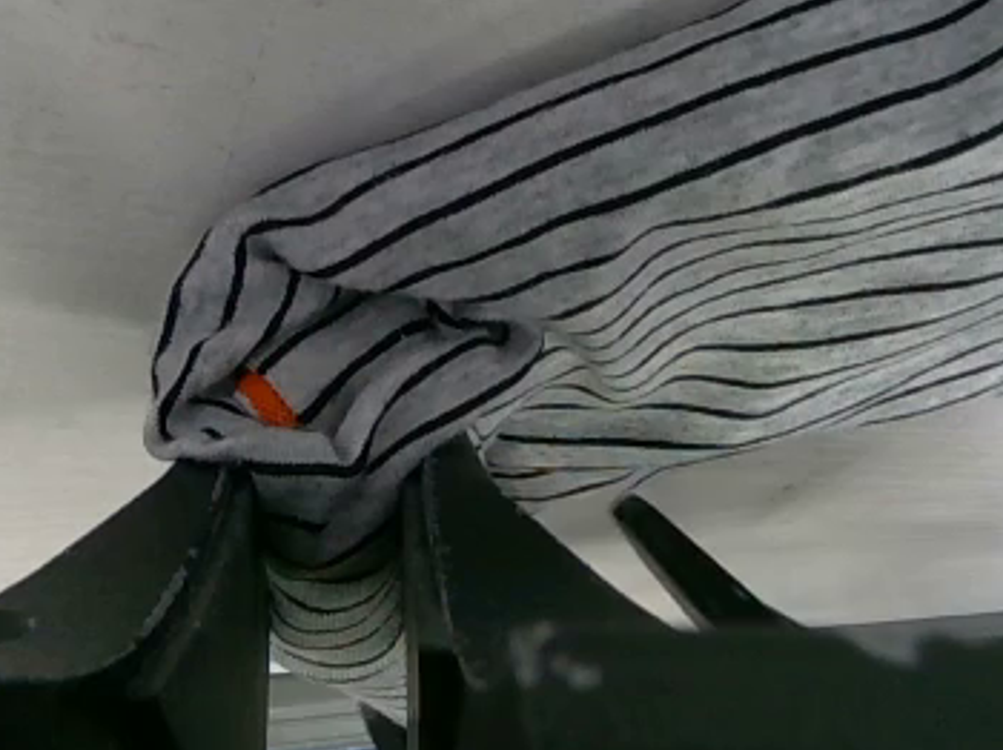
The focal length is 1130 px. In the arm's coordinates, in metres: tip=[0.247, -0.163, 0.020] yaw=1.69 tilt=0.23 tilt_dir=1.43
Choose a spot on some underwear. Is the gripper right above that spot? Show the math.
Underwear: at (826, 233)
Going straight down, the gripper lands at: (351, 403)
Error right in the image ≈ 0.054 m
Error up in the image ≈ 0.031 m
Image right, in the arm's axes = (cos(yaw), sin(yaw)) = (cos(1.69), sin(1.69)) = (-0.119, 0.993)
Image up, in the arm's axes = (-sin(yaw), cos(yaw)) = (-0.993, -0.119)
Move = error right × image right + error up × image up = 0.054 × (-0.119, 0.993) + 0.031 × (-0.993, -0.119) = (-0.037, 0.050) m
Goal = tip + move = (0.247, -0.163) + (-0.037, 0.050) = (0.210, -0.113) m
Length of the move = √((-0.037)² + 0.050²) = 0.062 m
Lined up (within 0.02 m)? 0.062 ≥ 0.02, so no
